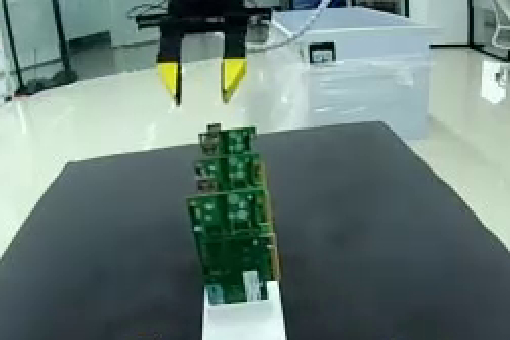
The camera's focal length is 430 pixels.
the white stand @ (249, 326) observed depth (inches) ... 15.8
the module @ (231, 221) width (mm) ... 68
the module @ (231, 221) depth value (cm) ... 35.1
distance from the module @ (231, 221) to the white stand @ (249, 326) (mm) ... 118
